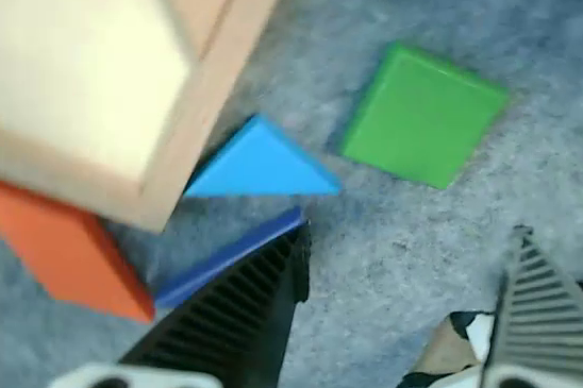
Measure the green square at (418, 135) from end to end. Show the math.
Actual span ≈ 3.5 cm
Endpoints: (400, 175), (451, 65)
Span in pixels = sqrt((451 - 400)^2 + (175 - 65)^2) = 121 px
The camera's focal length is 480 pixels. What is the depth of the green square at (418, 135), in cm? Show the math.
Distance = focal length * actual span / span in pixels = 480 * 3.5 / 121 = 13.9 cm
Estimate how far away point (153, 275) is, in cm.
17.6
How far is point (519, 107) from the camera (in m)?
0.141
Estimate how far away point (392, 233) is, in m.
0.168
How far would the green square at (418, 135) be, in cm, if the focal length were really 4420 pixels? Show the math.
Distance = focal length * actual span / span in pixels = 4420 * 3.5 / 121 = 127.9 cm
